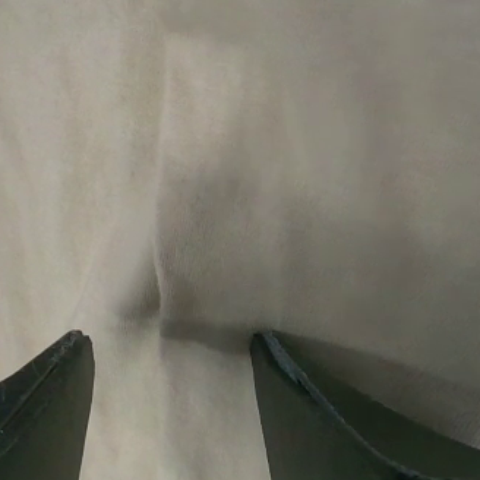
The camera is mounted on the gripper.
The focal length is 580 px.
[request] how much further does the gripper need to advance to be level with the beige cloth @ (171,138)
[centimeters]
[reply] 3.3 cm.
